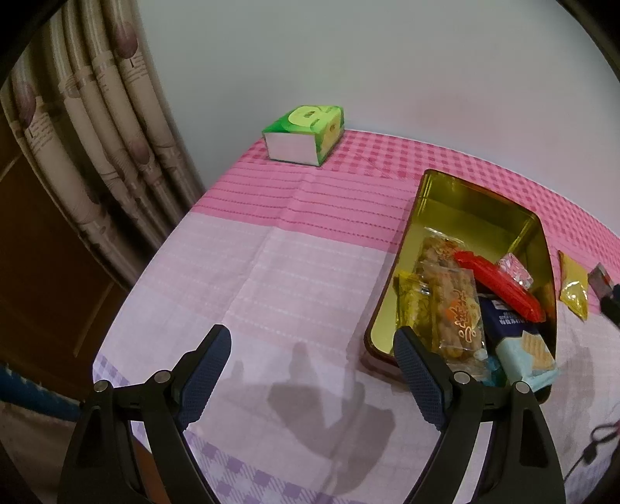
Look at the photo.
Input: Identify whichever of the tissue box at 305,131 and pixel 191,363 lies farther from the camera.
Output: the tissue box at 305,131
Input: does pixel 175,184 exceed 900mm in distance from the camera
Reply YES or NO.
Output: NO
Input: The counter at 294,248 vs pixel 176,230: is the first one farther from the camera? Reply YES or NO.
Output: NO
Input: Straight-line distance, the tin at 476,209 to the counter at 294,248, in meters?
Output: 0.243m
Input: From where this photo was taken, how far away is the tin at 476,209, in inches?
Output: 10.0in
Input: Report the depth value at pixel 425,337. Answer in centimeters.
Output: 16.0cm
